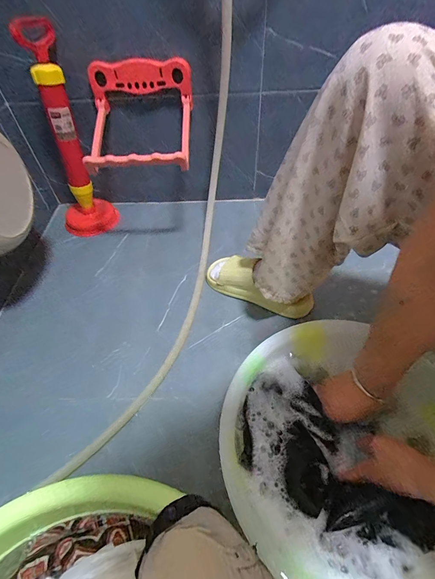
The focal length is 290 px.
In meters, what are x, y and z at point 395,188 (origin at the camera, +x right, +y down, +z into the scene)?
(0.214, -0.121, 0.356)

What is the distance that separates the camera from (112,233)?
2.741 ft

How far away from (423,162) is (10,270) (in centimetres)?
81.7

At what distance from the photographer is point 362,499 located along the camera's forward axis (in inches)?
13.22

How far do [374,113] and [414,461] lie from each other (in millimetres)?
381

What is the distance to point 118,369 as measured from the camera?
566 mm

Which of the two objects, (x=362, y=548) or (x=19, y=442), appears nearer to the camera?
(x=362, y=548)

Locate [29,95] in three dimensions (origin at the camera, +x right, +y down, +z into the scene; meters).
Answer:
(-0.452, -0.465, 0.716)

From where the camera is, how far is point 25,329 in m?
0.632

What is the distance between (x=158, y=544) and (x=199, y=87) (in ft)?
2.733

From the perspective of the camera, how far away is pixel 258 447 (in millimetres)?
378

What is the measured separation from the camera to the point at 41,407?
20.91 inches

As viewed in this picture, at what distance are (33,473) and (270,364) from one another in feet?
1.396

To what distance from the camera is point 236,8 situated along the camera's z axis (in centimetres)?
56.2

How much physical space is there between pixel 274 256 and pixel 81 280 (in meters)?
0.487

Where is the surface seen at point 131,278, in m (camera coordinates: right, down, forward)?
(-0.213, -0.025, 0.726)

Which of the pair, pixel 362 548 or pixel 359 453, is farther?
pixel 359 453

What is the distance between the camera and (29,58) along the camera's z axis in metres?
0.667

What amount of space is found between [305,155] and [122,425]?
1.655ft

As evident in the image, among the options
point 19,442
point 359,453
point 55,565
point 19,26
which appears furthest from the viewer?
point 19,26

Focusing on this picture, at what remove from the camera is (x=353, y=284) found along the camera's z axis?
66.8cm

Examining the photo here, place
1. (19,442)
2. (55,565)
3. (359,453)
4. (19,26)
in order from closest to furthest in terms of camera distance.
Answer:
(55,565)
(359,453)
(19,442)
(19,26)

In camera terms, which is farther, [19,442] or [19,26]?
[19,26]
